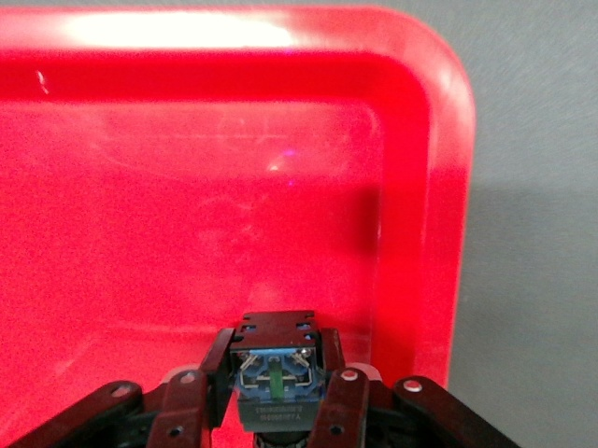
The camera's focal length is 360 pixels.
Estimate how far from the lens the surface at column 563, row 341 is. 0.173 meters
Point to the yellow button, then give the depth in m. This photo doesn't show any yellow button.
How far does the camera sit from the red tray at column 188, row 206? 0.154 meters
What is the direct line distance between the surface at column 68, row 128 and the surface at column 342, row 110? 0.111 meters
